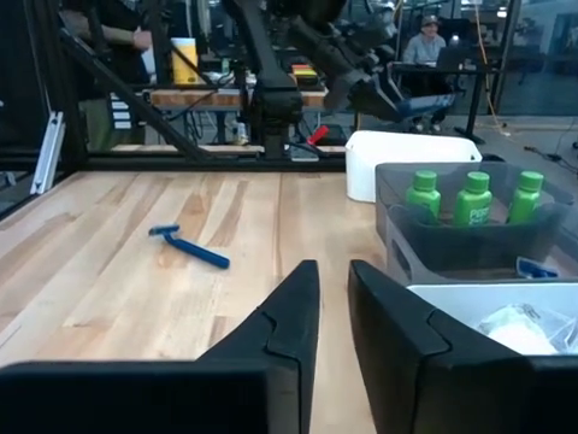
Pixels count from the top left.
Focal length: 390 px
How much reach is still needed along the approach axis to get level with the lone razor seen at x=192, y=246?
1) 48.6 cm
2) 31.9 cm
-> 2
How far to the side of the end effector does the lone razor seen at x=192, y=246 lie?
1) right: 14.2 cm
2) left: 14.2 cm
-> 2
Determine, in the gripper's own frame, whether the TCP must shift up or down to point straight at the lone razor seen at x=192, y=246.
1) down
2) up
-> 1
